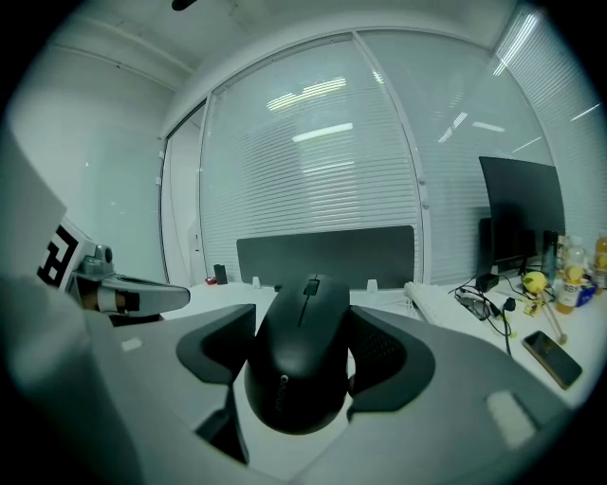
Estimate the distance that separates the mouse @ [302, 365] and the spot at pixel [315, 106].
87.2 cm
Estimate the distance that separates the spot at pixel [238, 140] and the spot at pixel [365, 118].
70.5 cm
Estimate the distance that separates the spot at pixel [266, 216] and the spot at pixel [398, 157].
63.3 cm
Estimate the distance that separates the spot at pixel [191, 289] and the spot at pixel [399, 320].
94.3 cm
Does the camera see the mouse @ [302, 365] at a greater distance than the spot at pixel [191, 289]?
nope
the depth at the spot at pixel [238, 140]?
72.6 cm
